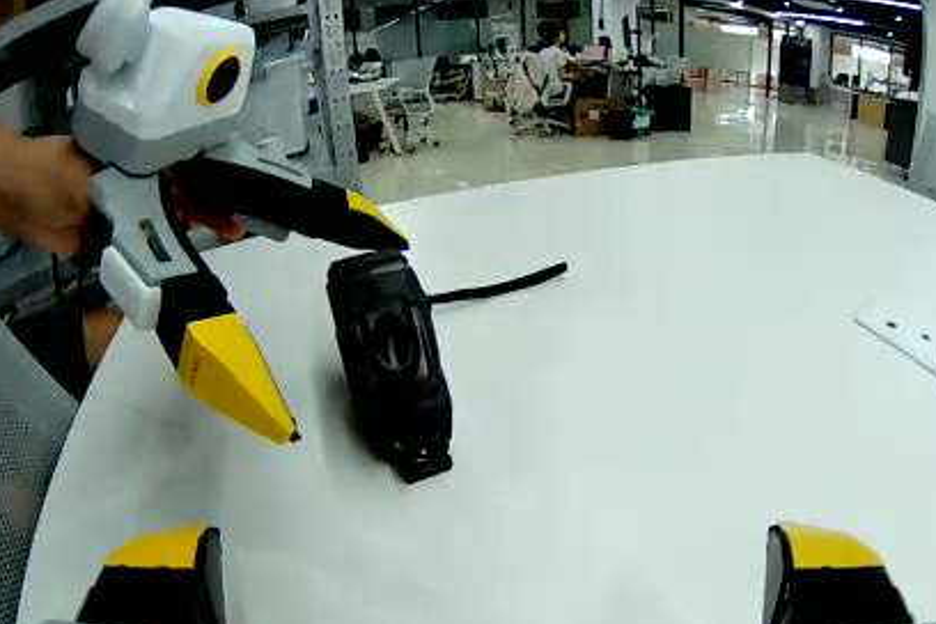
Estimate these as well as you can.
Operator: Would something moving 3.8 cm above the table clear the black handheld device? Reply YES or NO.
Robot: NO
